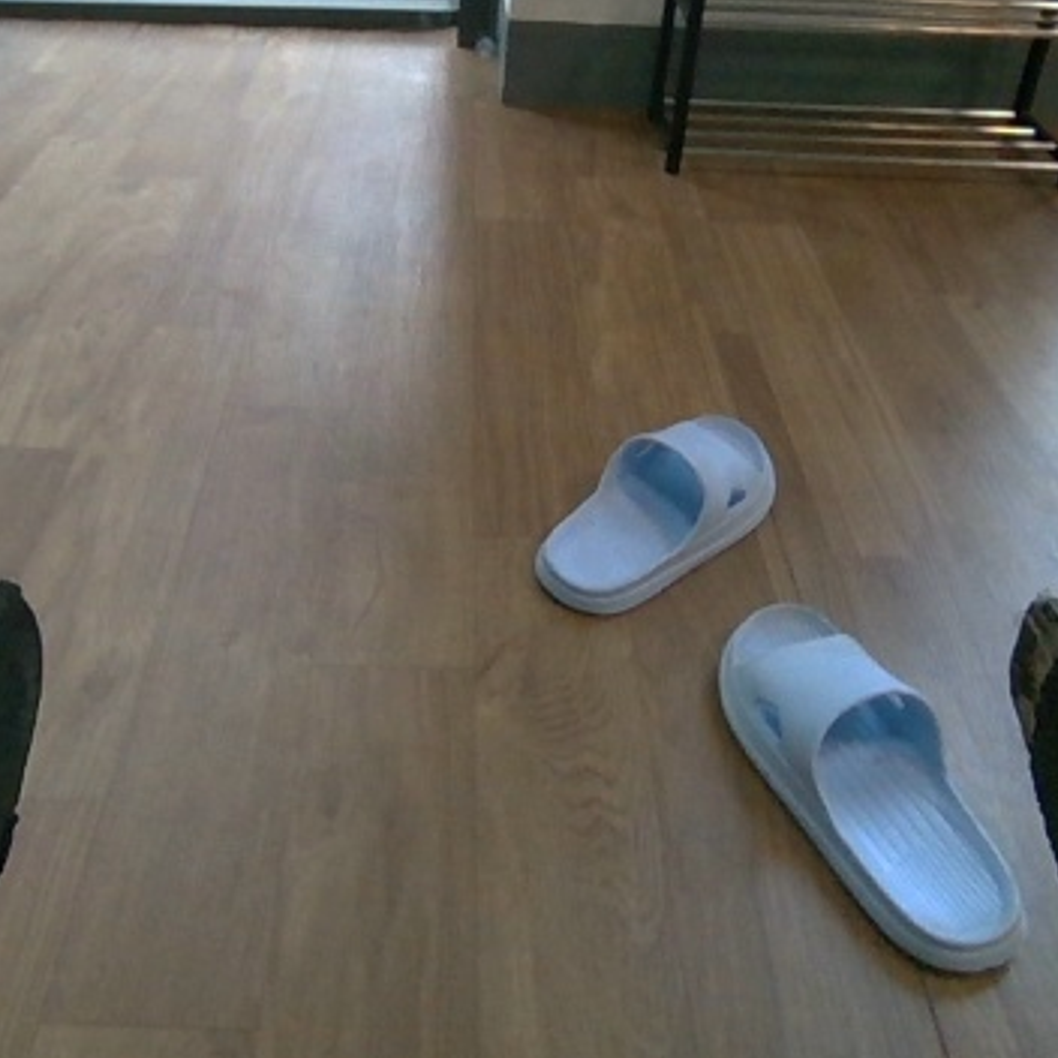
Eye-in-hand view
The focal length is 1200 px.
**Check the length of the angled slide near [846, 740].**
22.4 centimeters, roughly.

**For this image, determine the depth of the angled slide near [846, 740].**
Depth: 66.8 centimeters.

